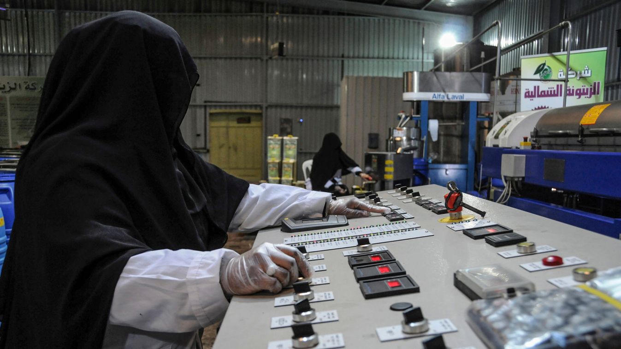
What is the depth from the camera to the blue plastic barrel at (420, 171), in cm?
488.7
